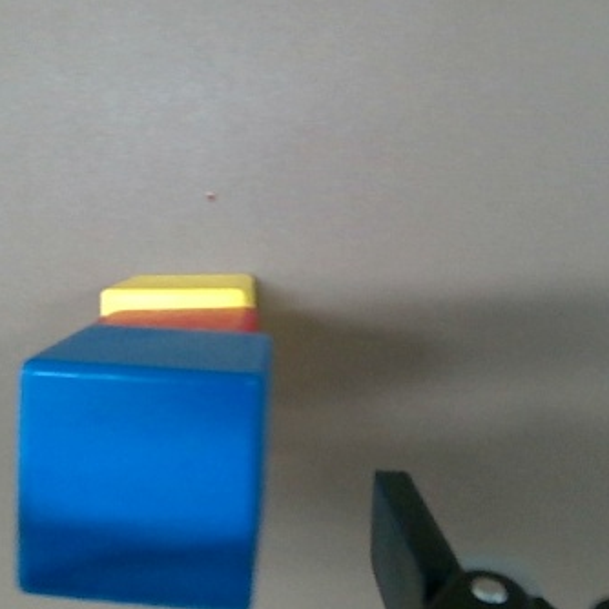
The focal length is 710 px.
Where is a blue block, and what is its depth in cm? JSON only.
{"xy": [146, 460], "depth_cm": 13.9}
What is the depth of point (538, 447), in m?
0.276
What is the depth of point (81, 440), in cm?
14.0
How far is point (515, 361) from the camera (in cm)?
27.6
